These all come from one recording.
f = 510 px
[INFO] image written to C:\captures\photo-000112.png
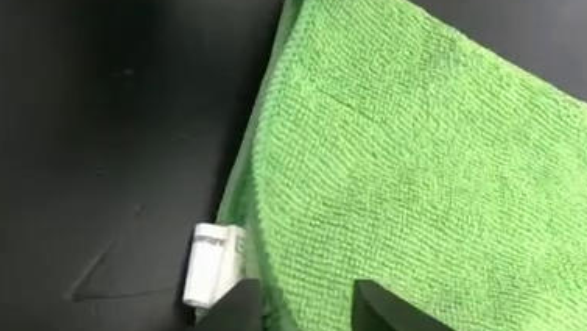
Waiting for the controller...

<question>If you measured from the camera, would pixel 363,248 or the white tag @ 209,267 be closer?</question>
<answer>The white tag @ 209,267 is nearer the lens.</answer>
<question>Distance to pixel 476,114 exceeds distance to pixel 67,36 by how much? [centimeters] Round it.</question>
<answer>Just about 5 cm.</answer>
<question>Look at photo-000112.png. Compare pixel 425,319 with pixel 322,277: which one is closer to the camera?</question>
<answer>Going with pixel 425,319.</answer>
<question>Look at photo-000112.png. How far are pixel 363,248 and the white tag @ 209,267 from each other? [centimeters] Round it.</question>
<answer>About 5 cm apart.</answer>
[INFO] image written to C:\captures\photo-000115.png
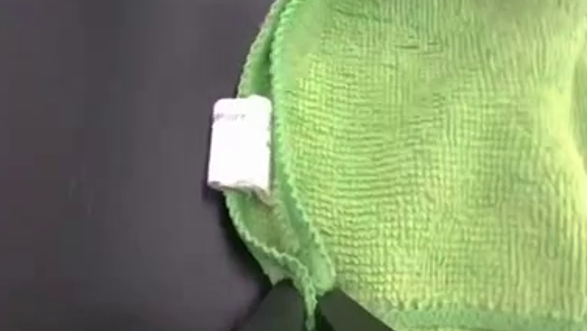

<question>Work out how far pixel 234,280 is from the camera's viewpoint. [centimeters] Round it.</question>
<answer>Around 11 cm.</answer>
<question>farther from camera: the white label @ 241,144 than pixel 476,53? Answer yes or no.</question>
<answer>No</answer>
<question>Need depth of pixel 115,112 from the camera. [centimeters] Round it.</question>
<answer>That's 12 cm.</answer>
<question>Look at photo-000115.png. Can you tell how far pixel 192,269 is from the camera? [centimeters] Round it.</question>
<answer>Around 11 cm.</answer>
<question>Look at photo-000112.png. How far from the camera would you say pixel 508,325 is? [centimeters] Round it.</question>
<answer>Looks like 16 cm.</answer>
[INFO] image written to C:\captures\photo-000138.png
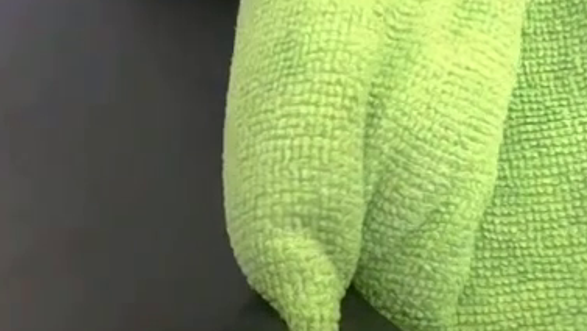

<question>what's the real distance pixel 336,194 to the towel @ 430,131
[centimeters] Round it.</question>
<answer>approx 3 cm</answer>
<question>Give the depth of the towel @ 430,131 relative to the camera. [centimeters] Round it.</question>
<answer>11 cm, roughly.</answer>
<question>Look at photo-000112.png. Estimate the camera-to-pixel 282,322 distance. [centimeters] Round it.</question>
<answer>Approximately 12 cm.</answer>
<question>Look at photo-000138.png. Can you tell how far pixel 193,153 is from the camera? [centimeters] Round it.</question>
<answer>About 13 cm.</answer>
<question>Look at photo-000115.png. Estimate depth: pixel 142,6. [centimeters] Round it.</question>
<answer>It's about 14 cm away.</answer>
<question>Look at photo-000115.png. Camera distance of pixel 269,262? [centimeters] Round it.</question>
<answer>Looks like 11 cm.</answer>
